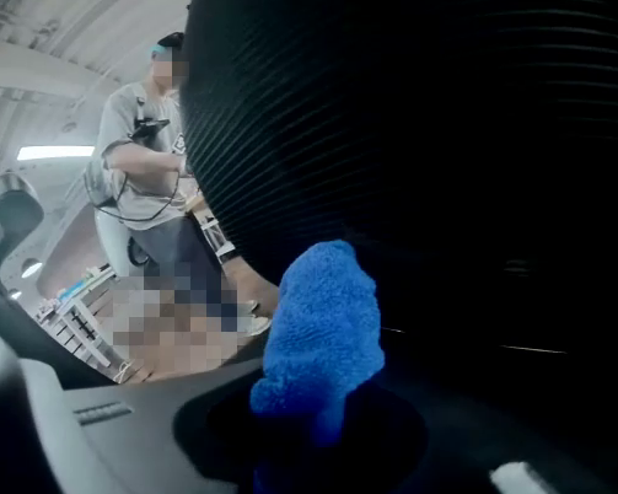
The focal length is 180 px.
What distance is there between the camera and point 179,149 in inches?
26.22

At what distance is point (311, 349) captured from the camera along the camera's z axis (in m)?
0.066

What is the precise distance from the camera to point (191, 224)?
0.790m

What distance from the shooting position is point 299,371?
0.061 meters

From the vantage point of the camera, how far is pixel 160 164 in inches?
22.89

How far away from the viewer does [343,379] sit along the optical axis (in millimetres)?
62

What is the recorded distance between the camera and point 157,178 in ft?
1.961

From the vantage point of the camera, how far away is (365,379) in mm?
64

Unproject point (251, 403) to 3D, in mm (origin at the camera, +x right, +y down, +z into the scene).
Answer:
(-24, 64, 59)

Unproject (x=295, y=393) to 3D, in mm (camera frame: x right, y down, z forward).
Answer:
(-5, 56, 59)

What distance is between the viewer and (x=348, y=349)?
6.7cm
